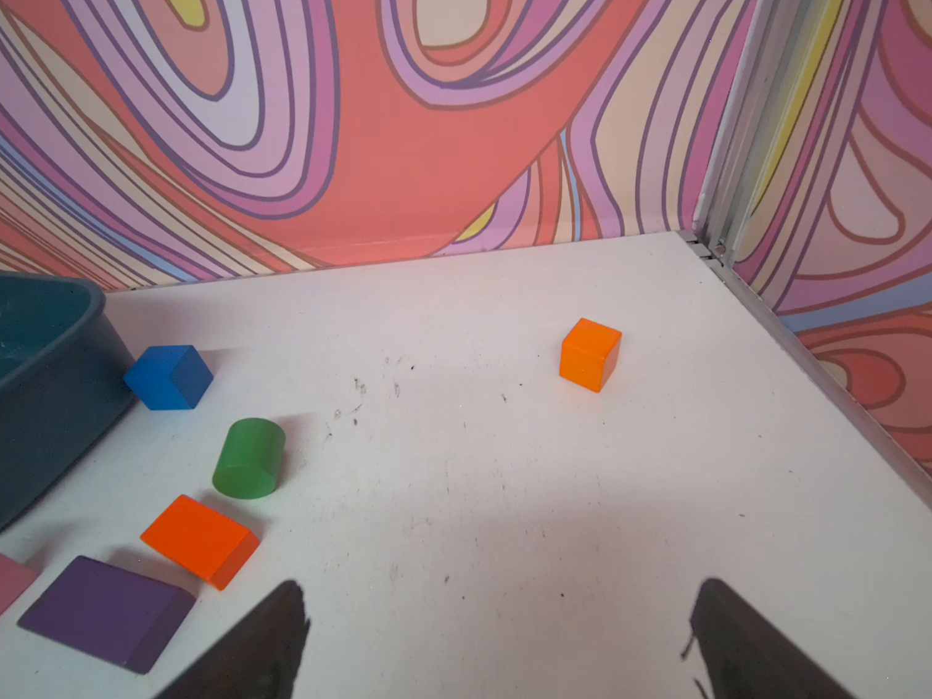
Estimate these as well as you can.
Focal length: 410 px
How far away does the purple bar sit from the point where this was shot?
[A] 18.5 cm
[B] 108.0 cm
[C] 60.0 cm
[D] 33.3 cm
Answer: [A] 18.5 cm
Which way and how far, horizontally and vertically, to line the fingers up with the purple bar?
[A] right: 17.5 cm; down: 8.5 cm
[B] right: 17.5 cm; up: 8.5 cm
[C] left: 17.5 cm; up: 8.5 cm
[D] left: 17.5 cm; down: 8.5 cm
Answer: [D] left: 17.5 cm; down: 8.5 cm
